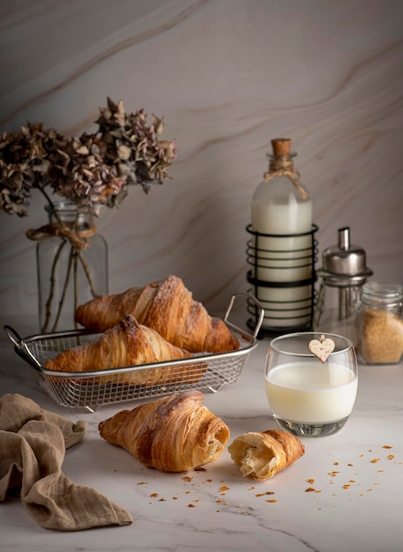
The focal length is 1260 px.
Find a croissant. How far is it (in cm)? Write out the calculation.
Pixel: (161, 317)
Edge pixels: (80, 306), (237, 339)
Size in the image = √((237 − 80)² + (339 − 306)²) = 160 px
Physical size ≈ 17.6 cm
Distance = focal length × physical size / size in the image = 1260 × 17.6 / 160 = 138.6 cm
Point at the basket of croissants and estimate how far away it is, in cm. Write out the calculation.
Pixel: (138, 348)
Edge pixels: (20, 355), (258, 331)
Size in the image = √((258 − 20)² + (355 − 331)²) = 239 px
Physical size ≈ 25.4 cm
Distance = focal length × physical size / size in the image = 1260 × 25.4 / 239 = 133.9 cm
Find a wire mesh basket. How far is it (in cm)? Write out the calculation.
Pixel: (130, 376)
Edge pixels: (34, 373), (244, 364)
Size in the image = √((244 − 34)² + (373 − 364)²) = 210 px
Physical size ≈ 22.0 cm
Distance = focal length × physical size / size in the image = 1260 × 22.0 / 210 = 132.0 cm
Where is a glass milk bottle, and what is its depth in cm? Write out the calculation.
Pixel: (283, 242)
Edge pixels: (279, 138), (285, 329)
Size in the image = √((285 − 279)² + (329 − 138)²) = 191 px
Physical size ≈ 23.1 cm
Distance = focal length × physical size / size in the image = 1260 × 23.1 / 191 = 152.4 cm
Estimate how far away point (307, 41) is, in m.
1.57
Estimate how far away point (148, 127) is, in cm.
141.5
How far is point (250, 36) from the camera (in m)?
1.55
